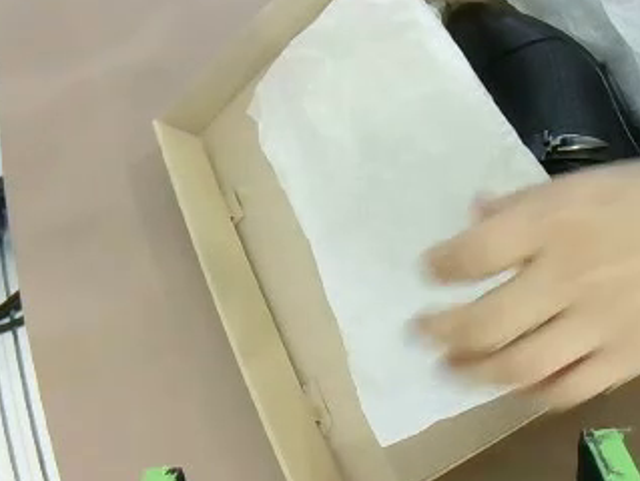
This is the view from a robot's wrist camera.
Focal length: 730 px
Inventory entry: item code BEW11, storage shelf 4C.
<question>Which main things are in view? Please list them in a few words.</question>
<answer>Cardboard box, white paper, hand, black shoe-like item, green-tipped gripper parts</answer>
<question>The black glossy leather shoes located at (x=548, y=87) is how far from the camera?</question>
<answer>44.6 cm</answer>
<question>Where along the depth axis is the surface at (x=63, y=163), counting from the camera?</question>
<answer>60.5 cm</answer>
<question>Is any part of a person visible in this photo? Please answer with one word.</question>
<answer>Yes</answer>
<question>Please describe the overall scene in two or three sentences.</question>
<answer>An open tan cardboard box rests on a brownish surface, and a blurred hand reaches over a sheet of white paper inside it. A black item resembling a shoe, with a shiny metallic detail, is partly visible at the upper right. Green-tipped parts of the gripper appear along the bottom edge.</answer>
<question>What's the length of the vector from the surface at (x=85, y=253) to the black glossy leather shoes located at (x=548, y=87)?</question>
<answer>37.0 cm</answer>
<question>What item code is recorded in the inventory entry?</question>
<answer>The recorded item code is BEW11.</answer>
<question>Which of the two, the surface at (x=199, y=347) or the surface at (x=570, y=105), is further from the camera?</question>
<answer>The surface at (x=199, y=347)</answer>
